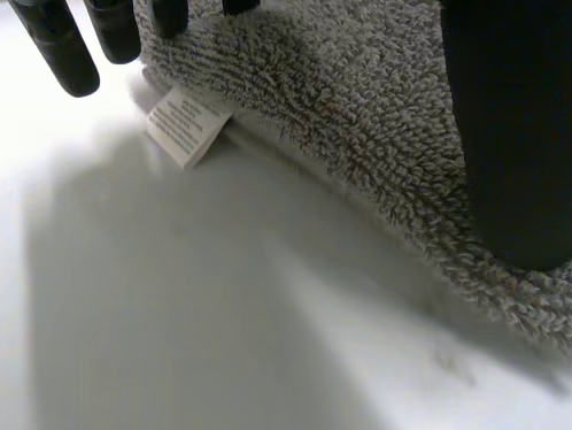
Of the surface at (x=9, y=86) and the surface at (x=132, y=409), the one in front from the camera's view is the surface at (x=132, y=409).
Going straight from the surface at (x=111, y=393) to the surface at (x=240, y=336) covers 0.075 m.
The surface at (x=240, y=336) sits 0.260 m from the camera.
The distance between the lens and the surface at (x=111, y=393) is 0.240 m.
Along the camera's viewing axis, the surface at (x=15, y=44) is 0.454 m out.
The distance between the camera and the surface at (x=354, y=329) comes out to 0.261 m.
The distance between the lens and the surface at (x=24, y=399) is 0.239 m.
